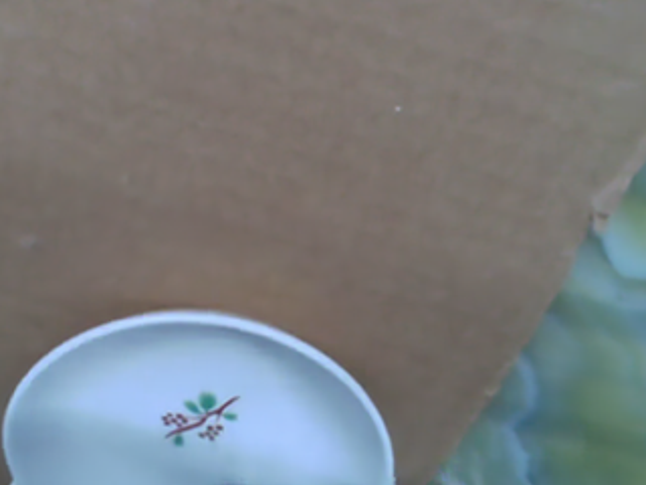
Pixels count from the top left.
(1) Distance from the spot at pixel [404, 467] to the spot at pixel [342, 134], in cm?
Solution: 11 cm
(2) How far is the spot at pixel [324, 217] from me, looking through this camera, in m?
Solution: 0.21 m
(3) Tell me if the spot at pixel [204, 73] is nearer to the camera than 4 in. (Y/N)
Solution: N
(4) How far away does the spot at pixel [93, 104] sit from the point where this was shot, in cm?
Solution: 20 cm
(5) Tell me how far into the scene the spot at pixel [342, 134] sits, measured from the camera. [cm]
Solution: 20 cm
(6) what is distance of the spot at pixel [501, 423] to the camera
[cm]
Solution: 26 cm
